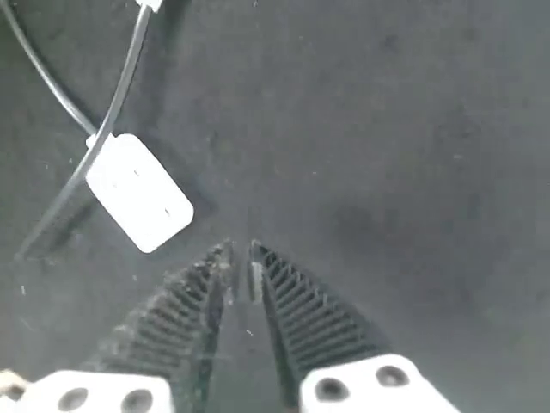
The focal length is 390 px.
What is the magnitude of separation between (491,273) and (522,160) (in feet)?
0.241

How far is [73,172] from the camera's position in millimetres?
190

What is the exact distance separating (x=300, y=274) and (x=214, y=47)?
0.129 m

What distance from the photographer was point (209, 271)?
0.114 m

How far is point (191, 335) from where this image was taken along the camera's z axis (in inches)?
3.54

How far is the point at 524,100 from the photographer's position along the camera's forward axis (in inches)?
9.01

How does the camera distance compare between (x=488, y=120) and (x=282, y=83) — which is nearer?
(x=282, y=83)

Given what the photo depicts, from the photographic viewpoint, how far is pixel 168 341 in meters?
0.088

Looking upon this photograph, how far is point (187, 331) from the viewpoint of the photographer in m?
0.091

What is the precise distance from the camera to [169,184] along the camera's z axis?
0.650 feet

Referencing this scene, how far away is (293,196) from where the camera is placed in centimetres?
21.4

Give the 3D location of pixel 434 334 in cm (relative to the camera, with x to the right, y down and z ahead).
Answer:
(10.7, 8.7, 25.5)

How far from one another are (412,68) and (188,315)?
0.591 feet

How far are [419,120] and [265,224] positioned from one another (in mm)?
104

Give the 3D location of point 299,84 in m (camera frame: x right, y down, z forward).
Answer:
(0.015, -0.060, 0.201)

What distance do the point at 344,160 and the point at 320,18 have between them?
0.240ft

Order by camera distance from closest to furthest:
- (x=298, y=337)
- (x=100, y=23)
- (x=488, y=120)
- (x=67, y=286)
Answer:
(x=298, y=337), (x=100, y=23), (x=67, y=286), (x=488, y=120)

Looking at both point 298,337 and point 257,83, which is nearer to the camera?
point 298,337

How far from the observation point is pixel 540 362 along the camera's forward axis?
0.916ft

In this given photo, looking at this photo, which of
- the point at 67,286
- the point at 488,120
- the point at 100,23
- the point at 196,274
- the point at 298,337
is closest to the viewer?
the point at 298,337

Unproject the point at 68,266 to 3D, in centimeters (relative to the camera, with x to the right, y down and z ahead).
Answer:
(-10.3, 3.3, 19.9)

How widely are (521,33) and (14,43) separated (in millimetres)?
259

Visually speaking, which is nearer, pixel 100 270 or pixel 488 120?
pixel 100 270
